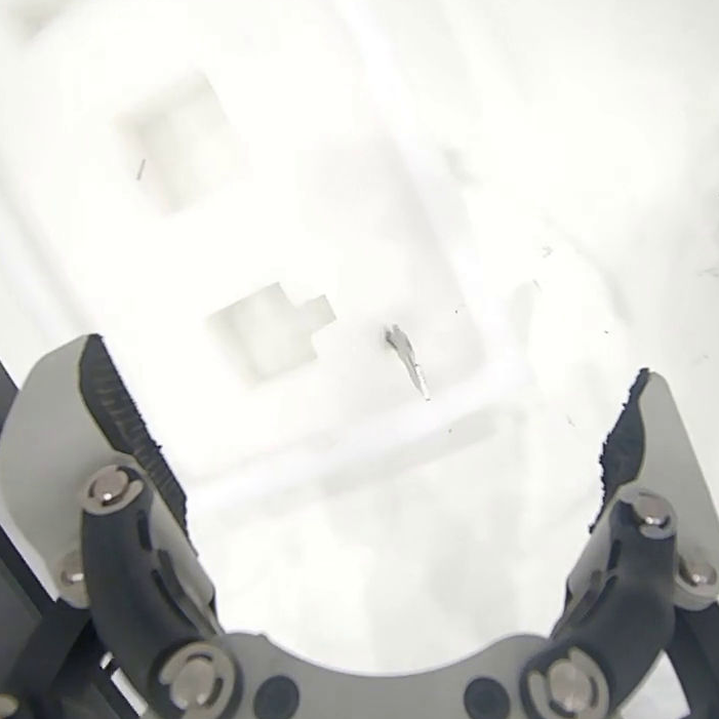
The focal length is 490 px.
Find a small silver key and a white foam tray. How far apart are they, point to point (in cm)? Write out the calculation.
Small silver key: at (406, 355), depth ≈ 21.6 cm
White foam tray: at (98, 11), depth ≈ 19.8 cm
Offset across the image ≈ 19.5 cm
Depth offset = 21.6 − 19.8 = 1.8 cm
Distance = √(offset across the image² + depth offset²) = √(19.5² + 1.8²) = 19.6 cm
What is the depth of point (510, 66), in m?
0.216
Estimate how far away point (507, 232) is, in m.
0.233
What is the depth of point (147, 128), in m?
0.209
